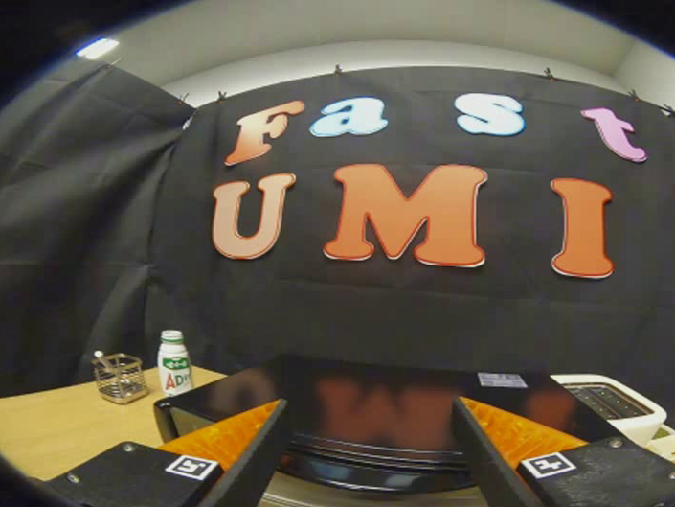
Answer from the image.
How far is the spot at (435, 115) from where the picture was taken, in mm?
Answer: 765 mm
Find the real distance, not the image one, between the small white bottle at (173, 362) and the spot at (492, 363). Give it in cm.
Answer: 66.1 cm
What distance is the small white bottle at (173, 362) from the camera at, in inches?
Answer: 19.1 in
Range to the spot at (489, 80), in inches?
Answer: 29.3 in
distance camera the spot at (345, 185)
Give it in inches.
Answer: 31.4 in
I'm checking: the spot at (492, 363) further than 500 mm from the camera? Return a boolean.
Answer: true
